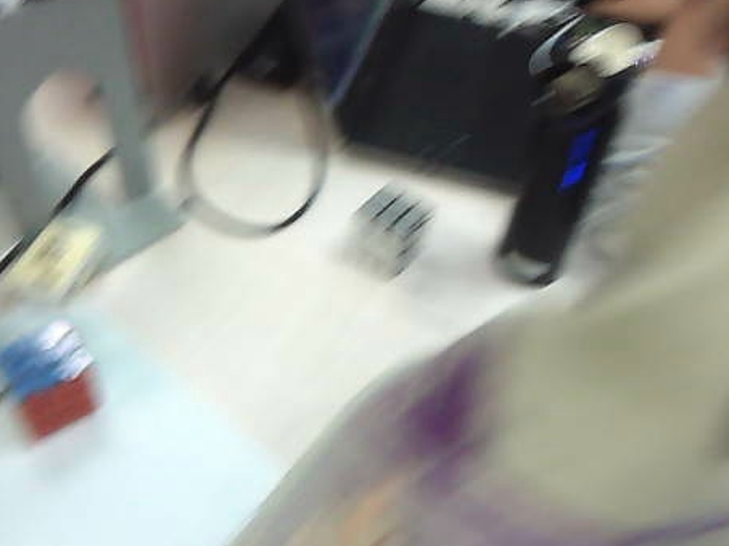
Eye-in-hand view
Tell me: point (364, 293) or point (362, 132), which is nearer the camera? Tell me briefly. Of point (362, 132) and point (364, 293), the one nearer the lens is point (364, 293).
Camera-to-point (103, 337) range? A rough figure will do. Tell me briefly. Measured from the camera, point (103, 337) is 27 in away.
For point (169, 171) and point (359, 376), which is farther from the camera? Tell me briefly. Given point (169, 171) and point (359, 376), the farther one from the lens is point (169, 171).
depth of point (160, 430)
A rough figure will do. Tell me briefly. Point (160, 430) sits 24 in from the camera.
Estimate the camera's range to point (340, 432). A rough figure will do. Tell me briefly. Point (340, 432) has a depth from the camera of 24 in.
